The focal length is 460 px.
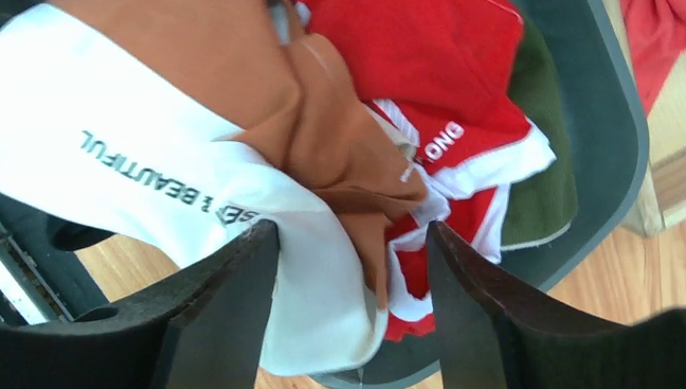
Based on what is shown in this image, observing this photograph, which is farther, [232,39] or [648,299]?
[648,299]

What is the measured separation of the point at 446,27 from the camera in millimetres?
184

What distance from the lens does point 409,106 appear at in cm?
20.4

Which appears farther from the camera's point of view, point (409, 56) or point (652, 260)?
point (652, 260)

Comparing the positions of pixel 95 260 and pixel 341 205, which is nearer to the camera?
pixel 341 205

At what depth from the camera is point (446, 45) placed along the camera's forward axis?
0.186 m

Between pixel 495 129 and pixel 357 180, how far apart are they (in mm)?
71

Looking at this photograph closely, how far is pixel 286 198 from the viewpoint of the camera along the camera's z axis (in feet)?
0.524

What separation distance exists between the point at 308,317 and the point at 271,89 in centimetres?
8.6

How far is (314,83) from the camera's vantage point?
18.2 cm

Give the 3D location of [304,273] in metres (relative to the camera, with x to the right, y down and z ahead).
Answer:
(-0.013, 0.027, 0.158)

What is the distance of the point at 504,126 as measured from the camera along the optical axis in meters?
0.207

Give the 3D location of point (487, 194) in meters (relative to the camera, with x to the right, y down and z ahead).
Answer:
(0.074, 0.000, 0.228)

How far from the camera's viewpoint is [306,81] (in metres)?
0.180

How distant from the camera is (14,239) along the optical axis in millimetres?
286

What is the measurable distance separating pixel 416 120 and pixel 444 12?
1.89 inches

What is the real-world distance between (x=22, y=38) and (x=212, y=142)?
83 millimetres

